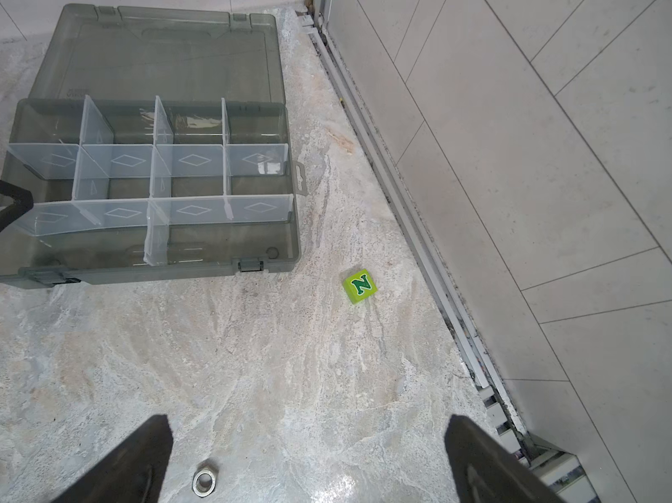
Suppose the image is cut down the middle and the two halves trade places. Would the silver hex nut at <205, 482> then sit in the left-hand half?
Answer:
No
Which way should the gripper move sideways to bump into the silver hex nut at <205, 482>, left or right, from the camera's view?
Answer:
Left
